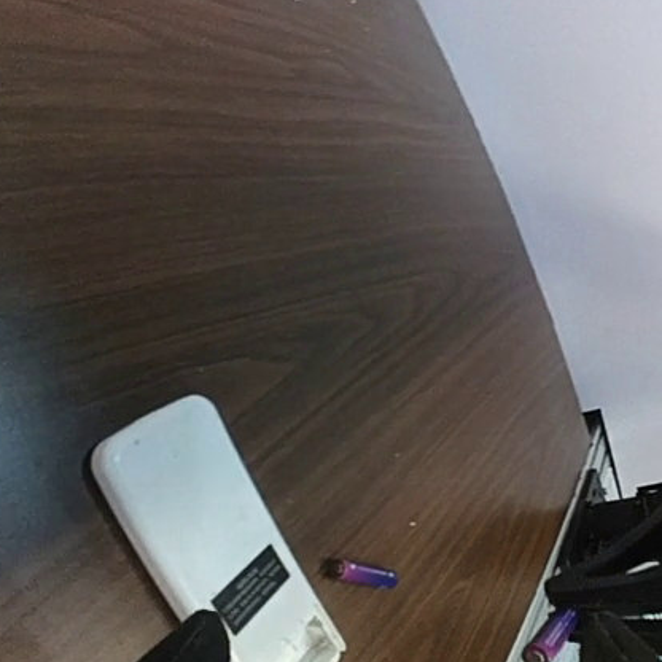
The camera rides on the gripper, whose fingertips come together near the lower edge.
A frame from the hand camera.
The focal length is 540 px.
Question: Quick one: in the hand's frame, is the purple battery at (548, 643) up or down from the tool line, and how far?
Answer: Down 5.7cm.

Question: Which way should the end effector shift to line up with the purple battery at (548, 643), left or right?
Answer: Right.

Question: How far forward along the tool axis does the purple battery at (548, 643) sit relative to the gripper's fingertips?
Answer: 3.9cm.

